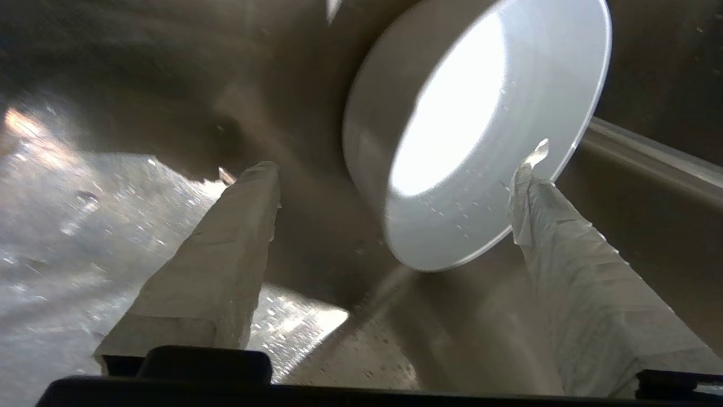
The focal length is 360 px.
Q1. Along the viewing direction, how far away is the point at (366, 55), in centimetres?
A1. 15

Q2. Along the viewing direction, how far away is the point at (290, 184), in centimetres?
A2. 16

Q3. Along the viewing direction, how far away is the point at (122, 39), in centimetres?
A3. 10

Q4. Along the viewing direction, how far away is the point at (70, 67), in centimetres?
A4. 10

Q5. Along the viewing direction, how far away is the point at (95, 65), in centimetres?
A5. 10

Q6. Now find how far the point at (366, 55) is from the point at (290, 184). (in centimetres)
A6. 6

